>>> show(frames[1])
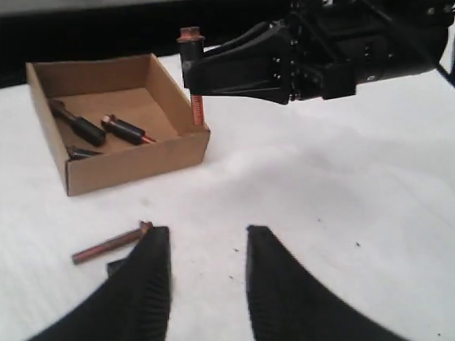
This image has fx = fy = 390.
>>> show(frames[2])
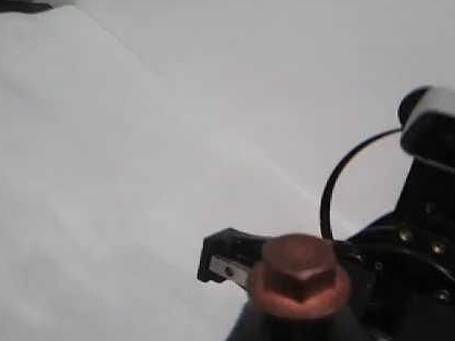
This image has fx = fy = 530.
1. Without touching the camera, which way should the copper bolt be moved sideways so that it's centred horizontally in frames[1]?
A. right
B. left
A
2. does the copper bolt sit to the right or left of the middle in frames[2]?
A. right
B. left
A
